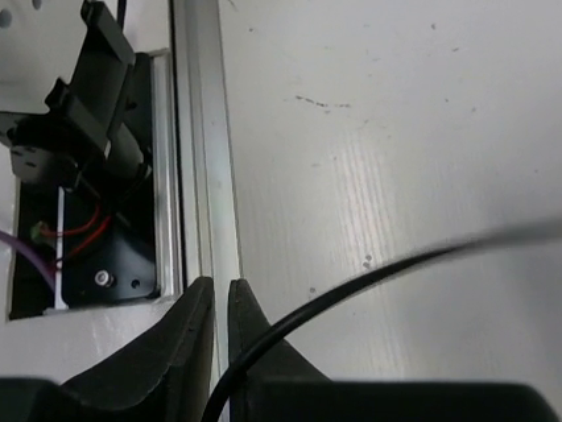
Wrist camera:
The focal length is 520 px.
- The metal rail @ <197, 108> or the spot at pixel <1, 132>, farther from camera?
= metal rail @ <197, 108>
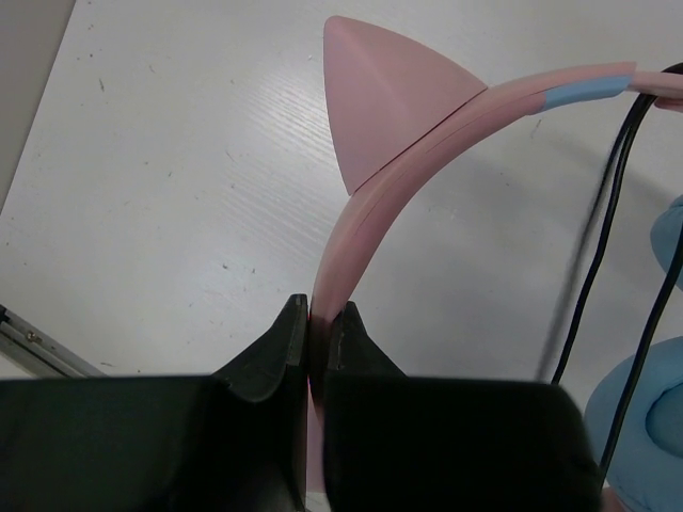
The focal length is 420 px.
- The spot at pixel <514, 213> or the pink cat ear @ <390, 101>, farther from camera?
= spot at pixel <514, 213>
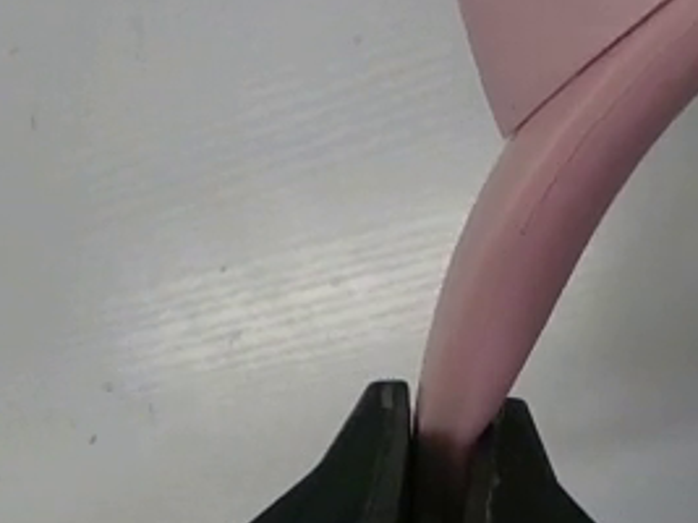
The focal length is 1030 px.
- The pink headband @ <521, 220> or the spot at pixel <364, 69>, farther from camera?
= spot at pixel <364, 69>
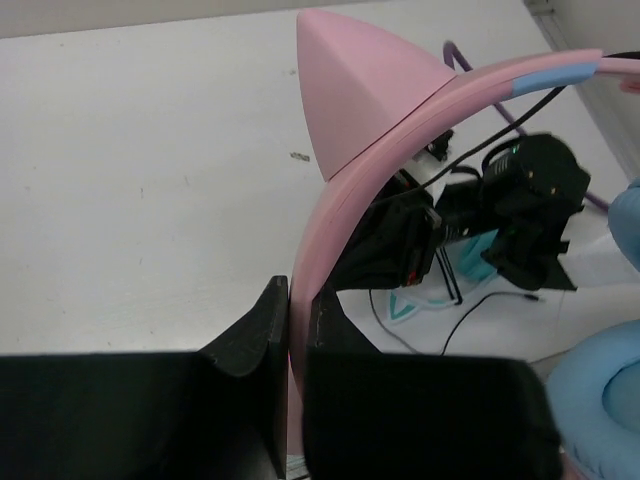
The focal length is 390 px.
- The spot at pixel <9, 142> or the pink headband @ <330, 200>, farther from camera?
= spot at pixel <9, 142>
